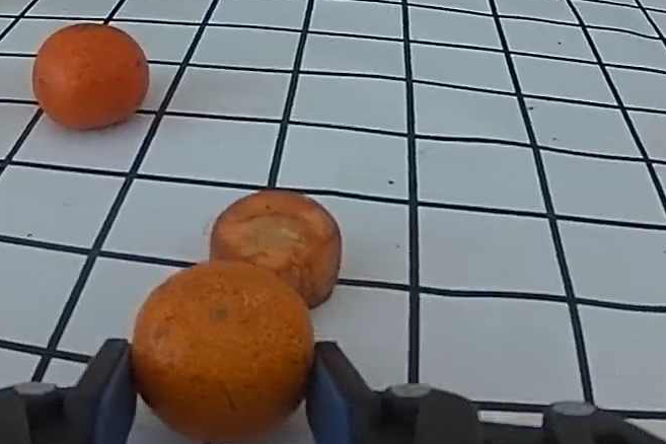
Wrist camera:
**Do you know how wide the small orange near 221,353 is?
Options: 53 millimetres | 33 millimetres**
33 millimetres

